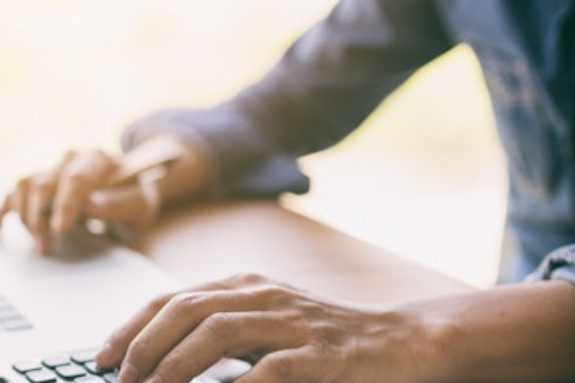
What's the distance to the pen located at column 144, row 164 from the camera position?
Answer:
1037 millimeters
